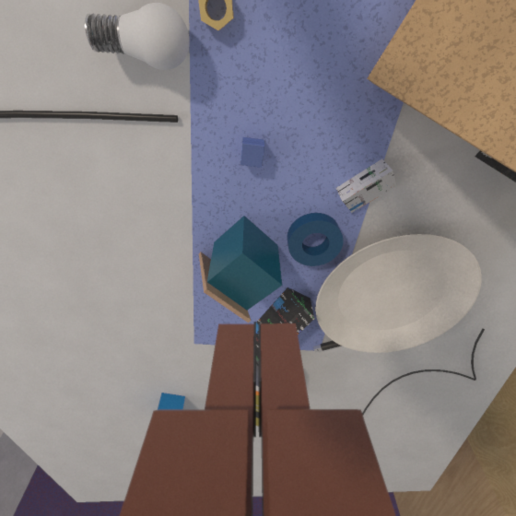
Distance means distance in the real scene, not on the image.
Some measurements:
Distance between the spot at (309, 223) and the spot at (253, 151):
10 centimeters
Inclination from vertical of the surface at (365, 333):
67 degrees
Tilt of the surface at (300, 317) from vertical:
45 degrees
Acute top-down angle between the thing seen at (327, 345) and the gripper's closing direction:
22 degrees
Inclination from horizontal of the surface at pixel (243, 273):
0 degrees
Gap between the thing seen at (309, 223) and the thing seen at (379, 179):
2 centimeters
